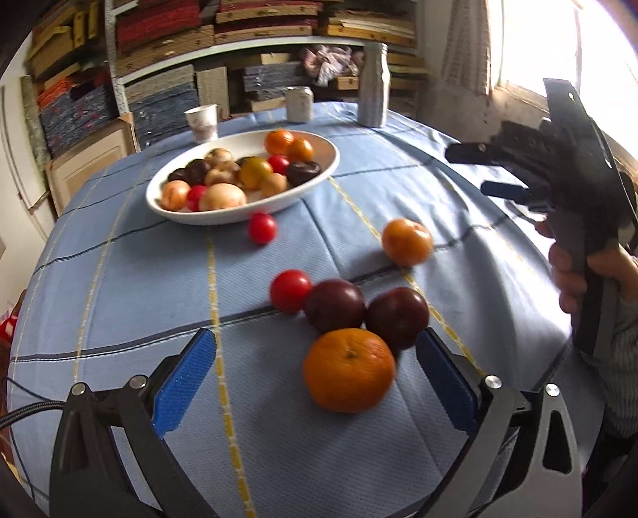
1. In three-dimensional space, how far apart are the paper cup at (201, 123) and the orange-yellow fruit at (406, 241) in cm? Just the number.
48.9
2. Relative to the camera, is the can at (299, 104) nearer than the orange-yellow fruit at (406, 241)? Write 1 for yes and 0 for no.
0
3. distance camera pixel (289, 448)
In cm, please. Just the number.
10.9
4. If I'm looking through this camera, how far away is the paper cup at (201, 123) in cm? Just the number.
42.5
5. How much further from the camera does the metal bottle at (373, 85) appear to be than pixel (367, 439) in cm? Just the number.
31.3
6. depth of pixel (367, 99)
In cm, please. Just the number.
45.0
7. Need depth of pixel (502, 140) from the camera. In cm, please. Just the number.
10.7
